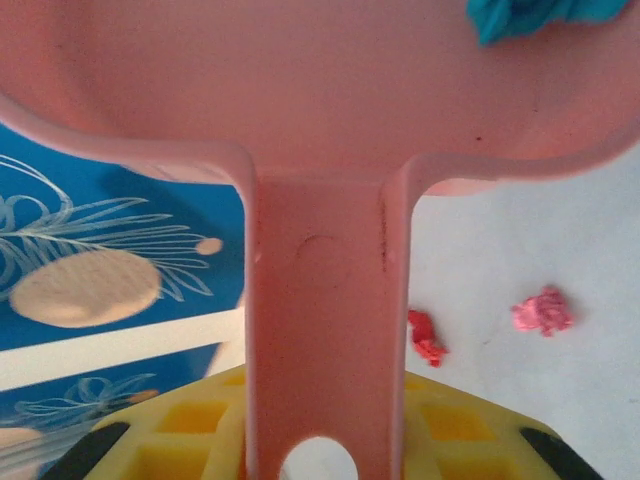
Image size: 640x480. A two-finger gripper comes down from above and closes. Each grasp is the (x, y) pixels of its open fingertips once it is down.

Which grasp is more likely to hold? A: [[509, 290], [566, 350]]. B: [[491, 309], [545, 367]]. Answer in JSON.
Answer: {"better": "A", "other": "misses"}

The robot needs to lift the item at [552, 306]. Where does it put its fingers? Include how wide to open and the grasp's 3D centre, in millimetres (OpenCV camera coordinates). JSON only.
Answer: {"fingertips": [[527, 285], [560, 344]], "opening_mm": 61, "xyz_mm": [218, 72, 378]}

